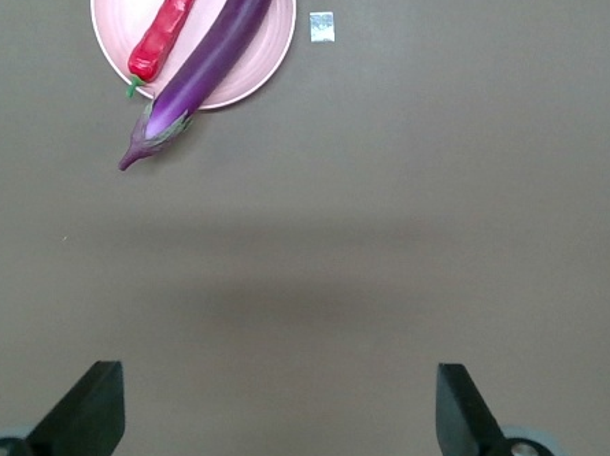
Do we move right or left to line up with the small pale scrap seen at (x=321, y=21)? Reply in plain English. Horizontally, the small pale scrap seen at (x=321, y=21) is offset from the gripper to the right.
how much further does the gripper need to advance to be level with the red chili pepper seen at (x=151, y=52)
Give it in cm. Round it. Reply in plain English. The red chili pepper seen at (x=151, y=52) lies ahead of the gripper tips, along the gripper axis, by 36 centimetres.
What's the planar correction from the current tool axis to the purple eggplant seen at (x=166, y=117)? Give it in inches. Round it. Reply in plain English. The sideways and vertical offset from the gripper's axis to the purple eggplant seen at (x=166, y=117) is 5 inches to the left and 3 inches up.
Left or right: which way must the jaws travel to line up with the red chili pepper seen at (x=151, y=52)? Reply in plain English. Relative to my fingers, the red chili pepper seen at (x=151, y=52) is on my left.
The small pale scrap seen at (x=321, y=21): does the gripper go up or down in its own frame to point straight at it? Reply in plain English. For pointing at the small pale scrap seen at (x=321, y=21), the required vertical shift in the gripper frame is up.
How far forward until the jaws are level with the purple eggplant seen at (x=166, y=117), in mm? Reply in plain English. The approach depth from the fingertips to the purple eggplant seen at (x=166, y=117) is about 342 millimetres.
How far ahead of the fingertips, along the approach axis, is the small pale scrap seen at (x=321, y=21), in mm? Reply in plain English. Counting only the direction the gripper points, the small pale scrap seen at (x=321, y=21) is ahead of the jaw tips by 400 millimetres.
